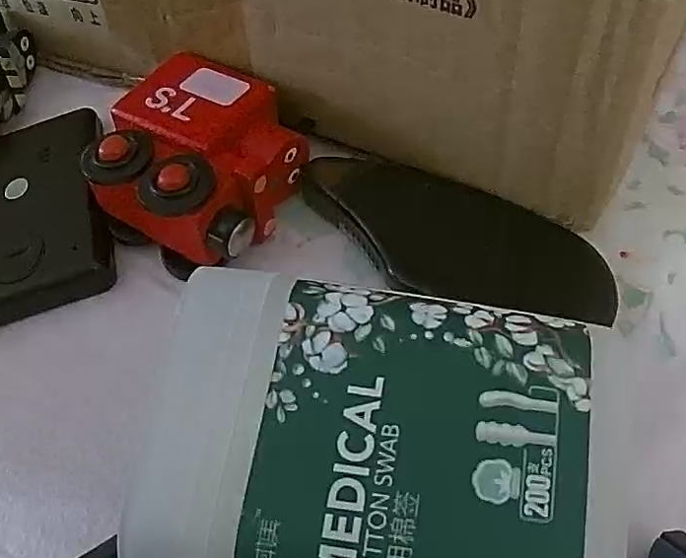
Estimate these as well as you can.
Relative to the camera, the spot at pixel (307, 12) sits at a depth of 6 in.
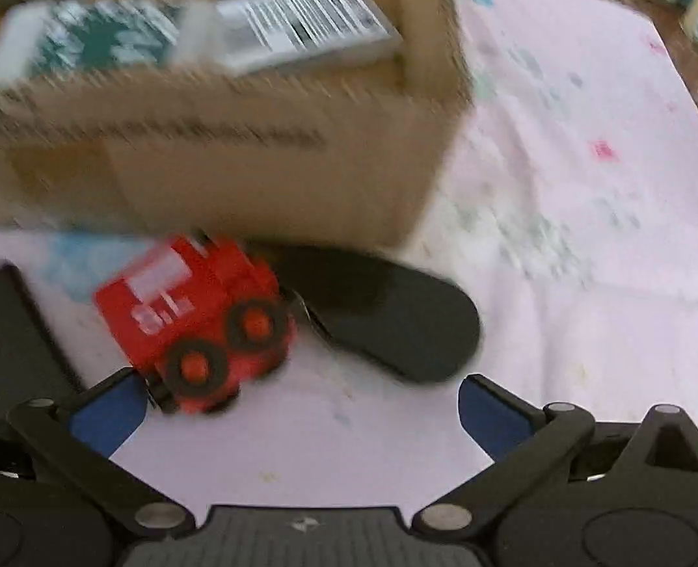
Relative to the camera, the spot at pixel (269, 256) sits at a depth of 6 in.
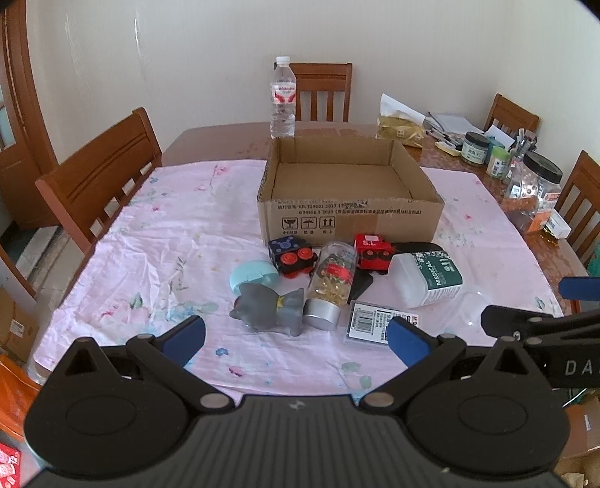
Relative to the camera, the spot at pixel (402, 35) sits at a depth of 41 in.
